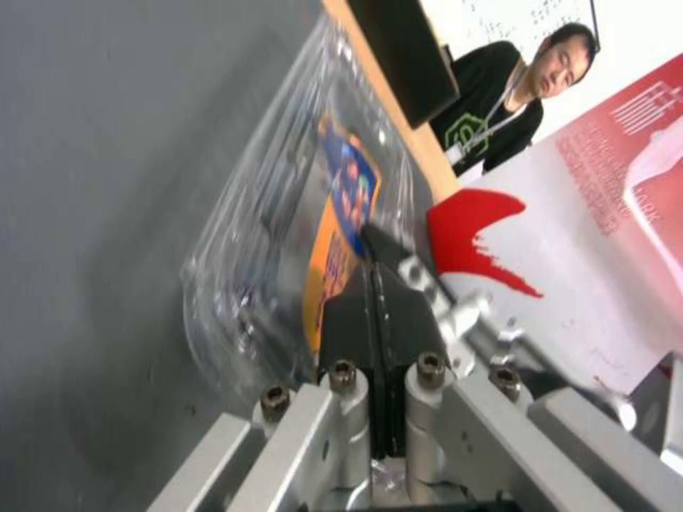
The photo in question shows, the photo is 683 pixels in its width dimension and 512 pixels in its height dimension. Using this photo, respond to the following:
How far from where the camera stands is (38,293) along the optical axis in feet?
0.260

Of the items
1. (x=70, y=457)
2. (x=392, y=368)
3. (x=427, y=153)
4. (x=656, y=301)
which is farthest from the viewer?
(x=427, y=153)

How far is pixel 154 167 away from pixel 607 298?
28.5 centimetres

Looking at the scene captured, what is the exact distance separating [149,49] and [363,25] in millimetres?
377

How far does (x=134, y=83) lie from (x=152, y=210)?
38 mm

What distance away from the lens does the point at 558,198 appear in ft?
0.967

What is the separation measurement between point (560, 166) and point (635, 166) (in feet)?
0.218

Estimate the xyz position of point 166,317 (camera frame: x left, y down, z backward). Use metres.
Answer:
(0.050, 0.012, -0.103)

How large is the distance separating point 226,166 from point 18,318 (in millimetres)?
86

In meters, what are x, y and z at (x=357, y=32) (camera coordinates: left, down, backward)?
(-0.027, -0.219, -0.439)

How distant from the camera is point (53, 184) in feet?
0.292

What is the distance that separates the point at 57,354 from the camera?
79mm

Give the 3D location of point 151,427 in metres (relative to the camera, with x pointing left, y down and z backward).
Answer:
(0.048, 0.033, -0.090)

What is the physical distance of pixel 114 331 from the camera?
0.090 m

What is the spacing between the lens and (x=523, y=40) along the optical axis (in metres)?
2.289

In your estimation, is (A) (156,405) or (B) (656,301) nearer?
(A) (156,405)

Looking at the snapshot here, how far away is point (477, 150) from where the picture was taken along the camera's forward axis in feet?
5.697

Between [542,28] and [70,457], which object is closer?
[70,457]

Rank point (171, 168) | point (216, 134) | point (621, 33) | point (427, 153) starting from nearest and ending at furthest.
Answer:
point (171, 168) → point (216, 134) → point (427, 153) → point (621, 33)

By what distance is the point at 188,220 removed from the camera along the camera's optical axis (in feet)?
0.398

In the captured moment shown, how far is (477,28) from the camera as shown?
7.394ft

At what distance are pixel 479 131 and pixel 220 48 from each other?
1.726 m

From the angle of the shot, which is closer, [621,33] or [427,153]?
[427,153]
